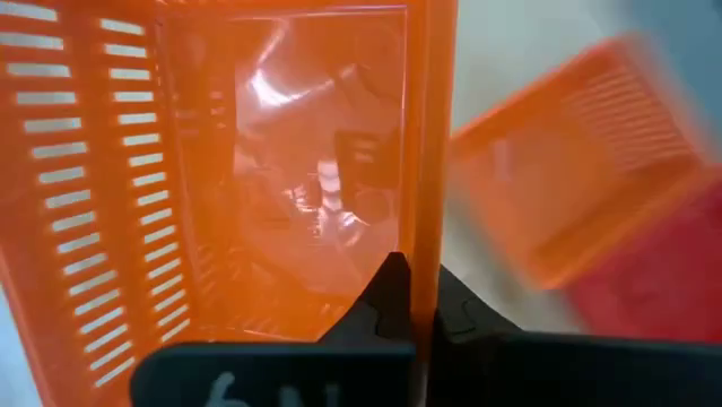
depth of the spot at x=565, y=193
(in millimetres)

294 mm

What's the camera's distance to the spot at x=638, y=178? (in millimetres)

291 mm

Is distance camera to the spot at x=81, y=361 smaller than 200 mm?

Yes

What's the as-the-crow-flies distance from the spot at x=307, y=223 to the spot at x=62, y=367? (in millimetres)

110 mm

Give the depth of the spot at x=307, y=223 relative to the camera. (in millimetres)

182 mm

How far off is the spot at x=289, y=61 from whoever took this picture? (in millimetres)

167 mm

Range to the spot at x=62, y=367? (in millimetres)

139 mm

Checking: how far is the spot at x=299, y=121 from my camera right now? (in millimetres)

172 mm

